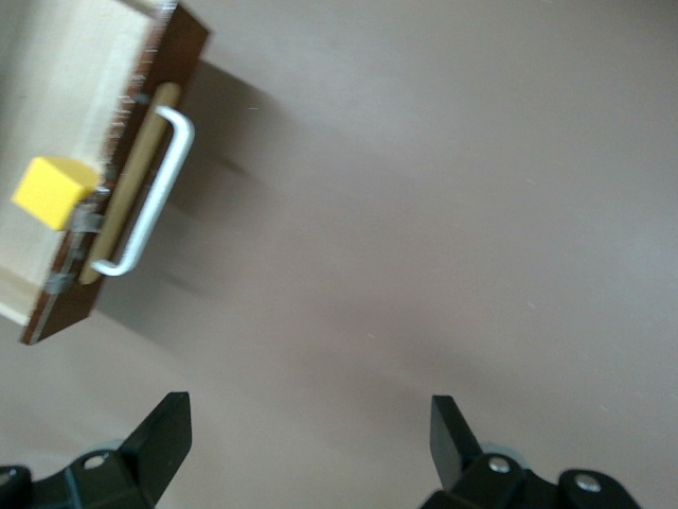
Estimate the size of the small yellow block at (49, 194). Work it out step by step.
True size ≈ 6.3 cm
Endpoints: (35, 216), (73, 159)
Size in the image = sqrt((73 - 35)^2 + (216 - 159)^2) = 69 px
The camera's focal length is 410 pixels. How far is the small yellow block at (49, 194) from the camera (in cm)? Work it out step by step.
Distance = focal length * true size / size in the image = 410 * 6.3 / 69 = 37.4 cm
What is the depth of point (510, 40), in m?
0.448
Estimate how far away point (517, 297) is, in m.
0.488
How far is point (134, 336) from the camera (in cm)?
56.4
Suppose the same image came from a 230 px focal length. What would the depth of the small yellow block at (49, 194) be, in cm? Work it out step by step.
Distance = focal length * true size / size in the image = 230 * 6.3 / 69 = 21.0 cm
